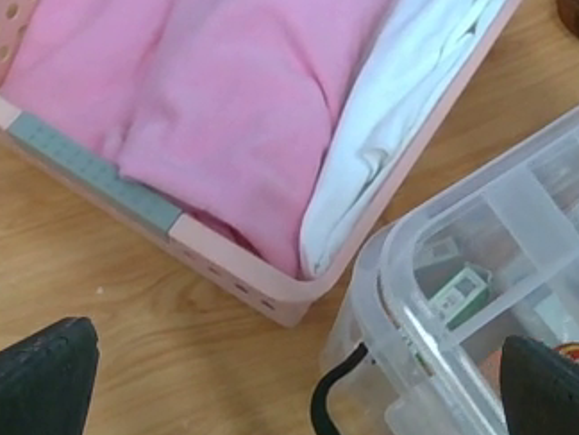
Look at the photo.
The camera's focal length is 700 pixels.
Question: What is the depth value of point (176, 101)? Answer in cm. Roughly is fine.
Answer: Approx. 30 centimeters.

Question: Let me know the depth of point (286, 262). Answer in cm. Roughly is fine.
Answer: Approx. 29 centimeters.

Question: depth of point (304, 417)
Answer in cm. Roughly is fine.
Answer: Approx. 33 centimeters.

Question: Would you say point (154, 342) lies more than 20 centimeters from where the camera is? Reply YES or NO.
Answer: YES.

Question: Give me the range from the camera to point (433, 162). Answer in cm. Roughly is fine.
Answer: Approx. 39 centimeters.

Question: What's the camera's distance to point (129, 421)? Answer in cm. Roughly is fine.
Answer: Approx. 32 centimeters.

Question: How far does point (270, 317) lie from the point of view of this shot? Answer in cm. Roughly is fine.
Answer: Approx. 34 centimeters.

